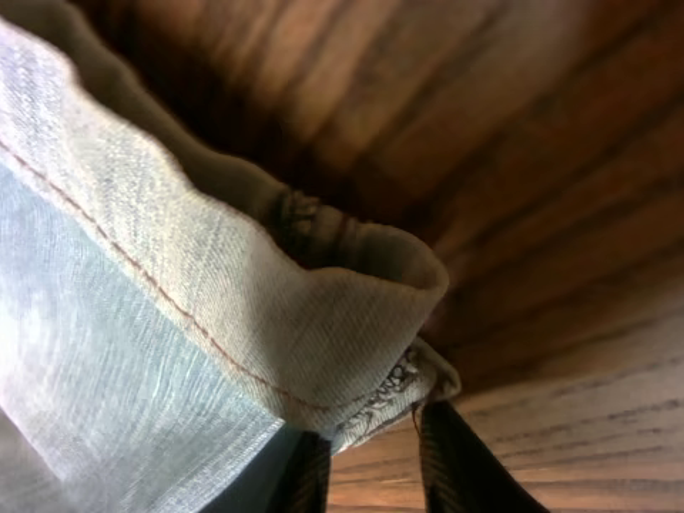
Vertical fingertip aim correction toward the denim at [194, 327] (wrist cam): up
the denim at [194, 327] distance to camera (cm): 9.9
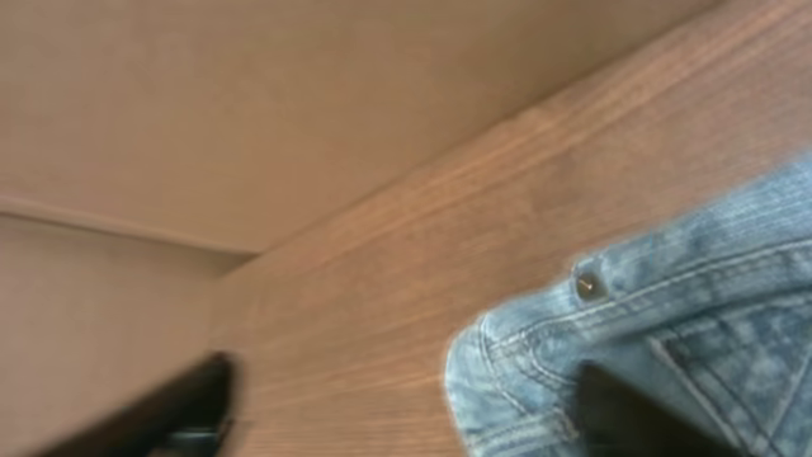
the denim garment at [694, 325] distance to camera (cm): 20.0
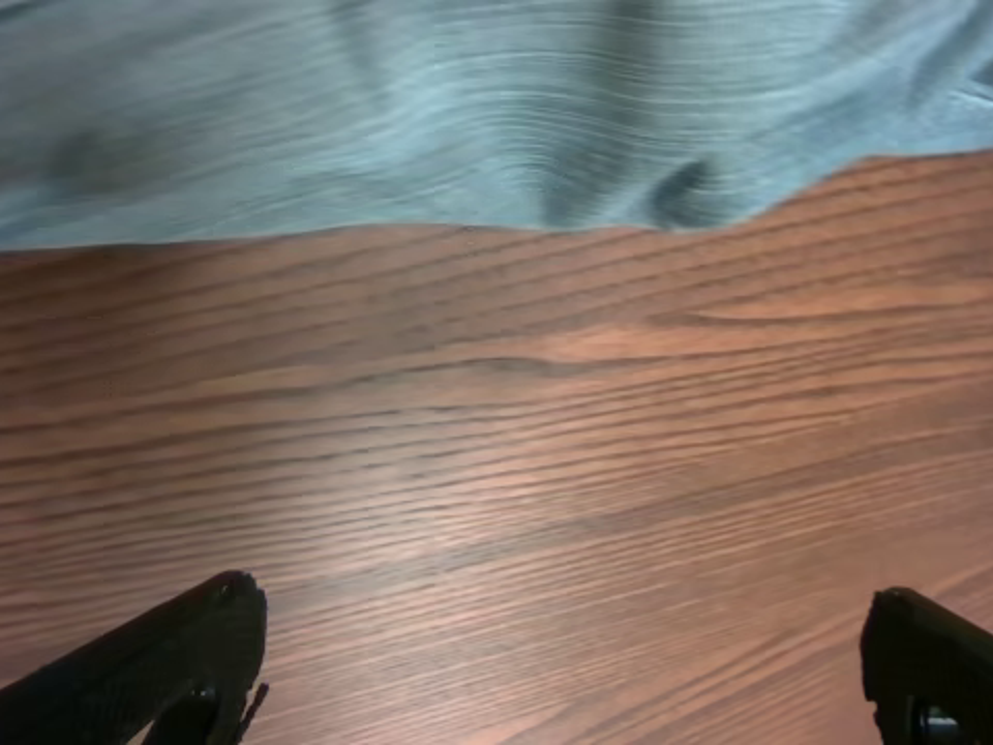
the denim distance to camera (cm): 15.2
